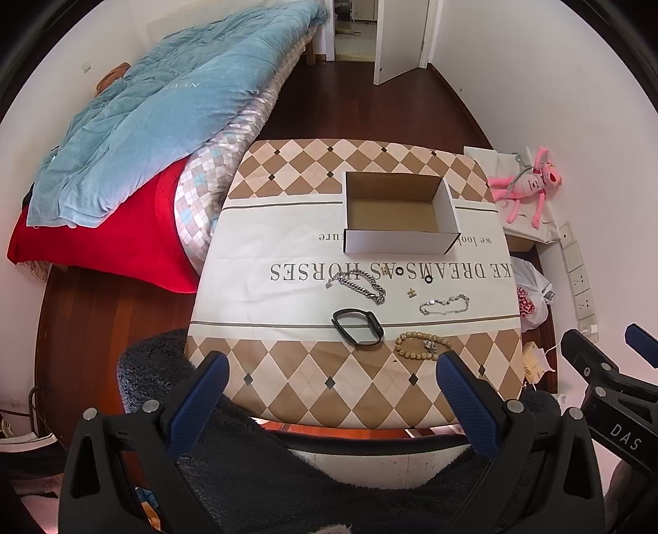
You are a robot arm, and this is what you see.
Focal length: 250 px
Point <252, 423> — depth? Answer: 29.8 centimetres.
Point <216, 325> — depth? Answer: 37.2 centimetres.
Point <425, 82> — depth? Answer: 149.5 centimetres.
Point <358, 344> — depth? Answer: 35.4 centimetres.
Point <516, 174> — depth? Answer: 79.5 centimetres.
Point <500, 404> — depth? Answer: 6.4 centimetres.
